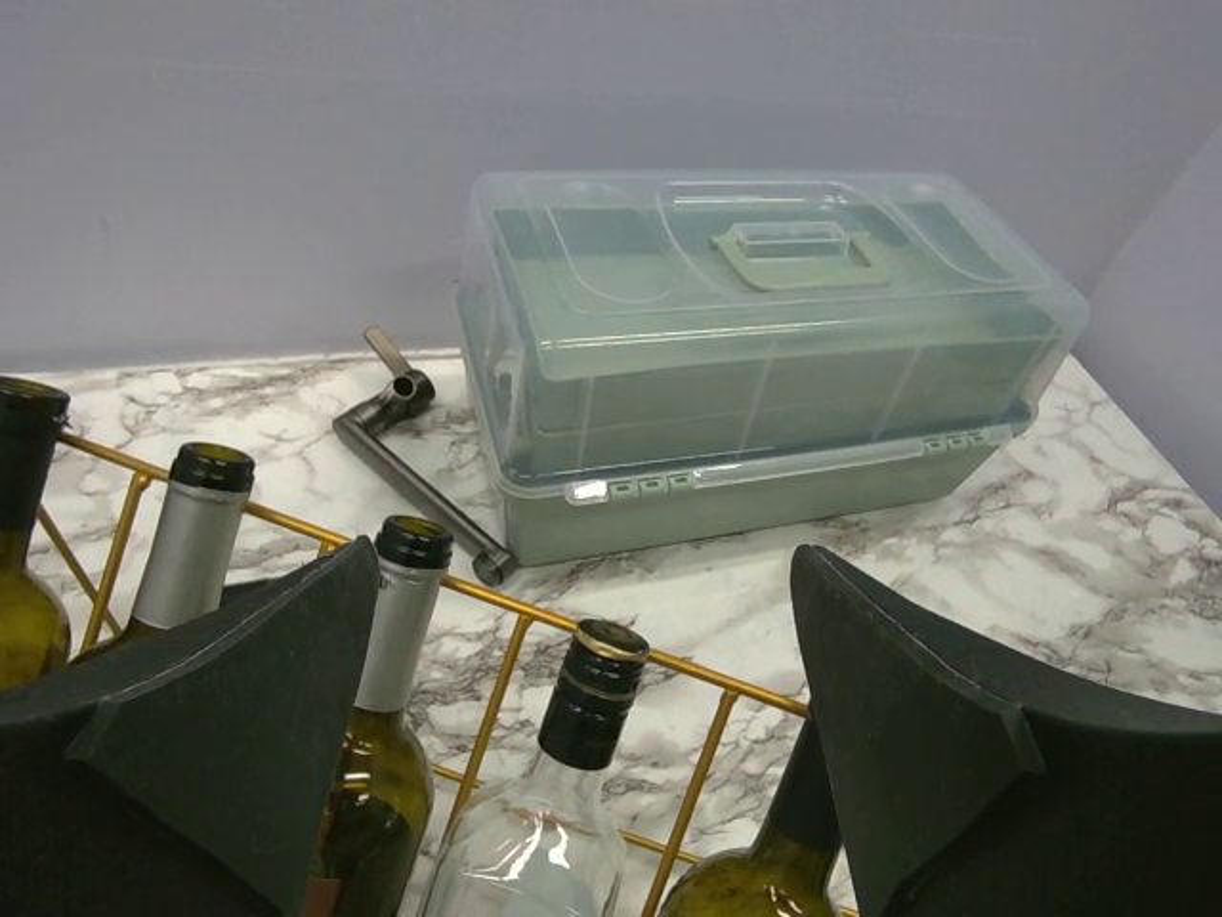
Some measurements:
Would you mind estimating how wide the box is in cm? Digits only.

26.4

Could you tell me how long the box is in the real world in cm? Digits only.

42.3

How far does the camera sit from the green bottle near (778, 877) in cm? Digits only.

26.0

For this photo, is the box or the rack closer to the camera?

rack

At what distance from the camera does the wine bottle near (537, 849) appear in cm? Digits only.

26.1

